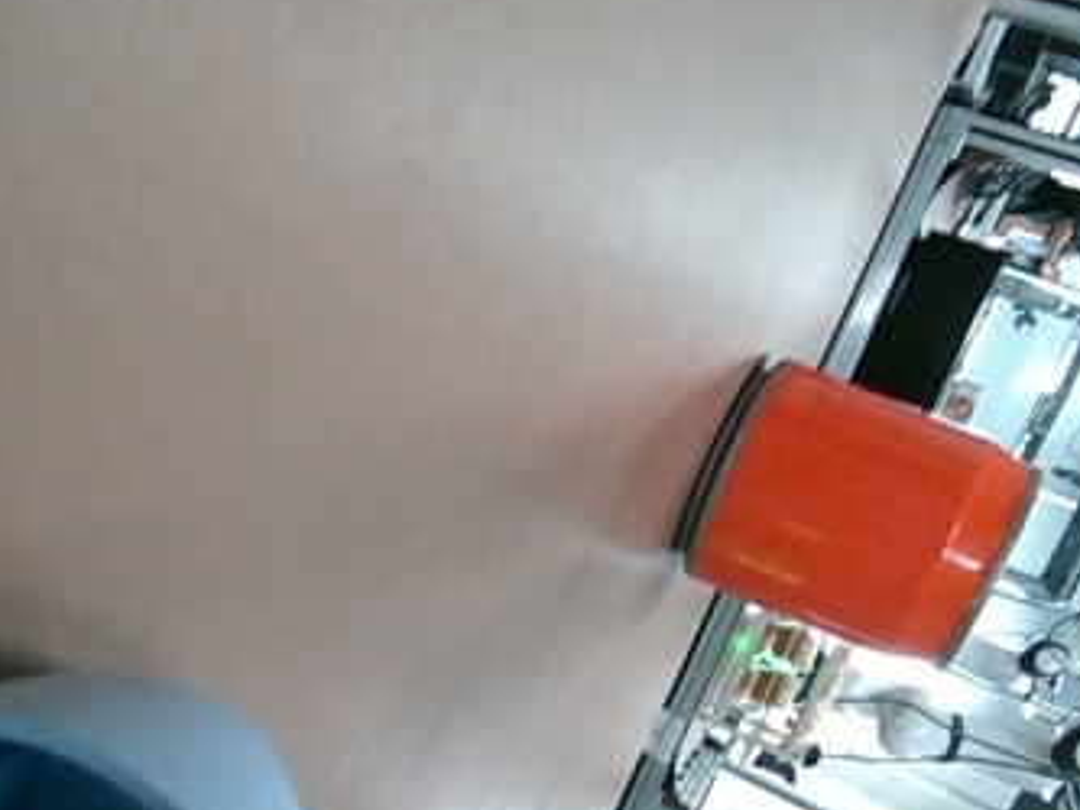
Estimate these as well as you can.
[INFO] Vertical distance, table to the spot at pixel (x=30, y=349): 0.0cm
